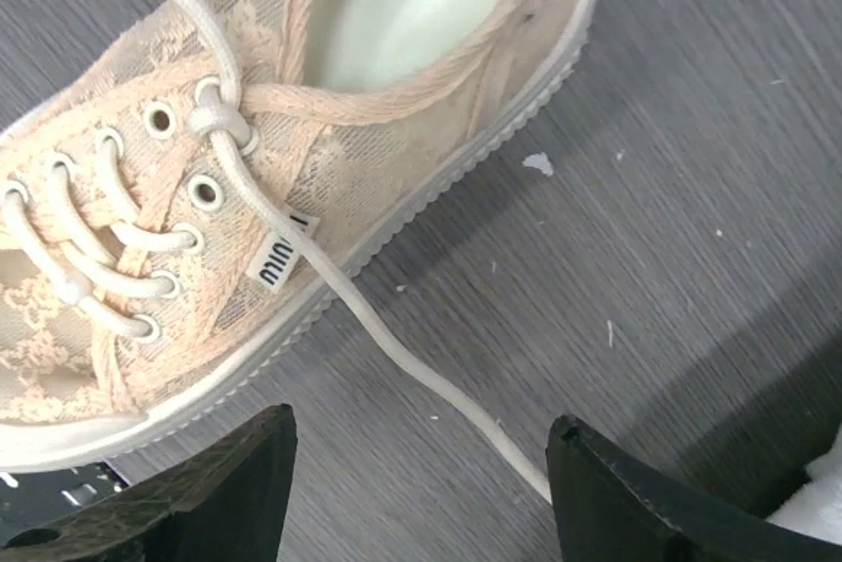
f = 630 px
gripper advance needed to reach the shoe @ (155, 229) ... 0.041 metres
the shoe @ (155, 229) offset left or right of the fingertips ... left 0.066 metres
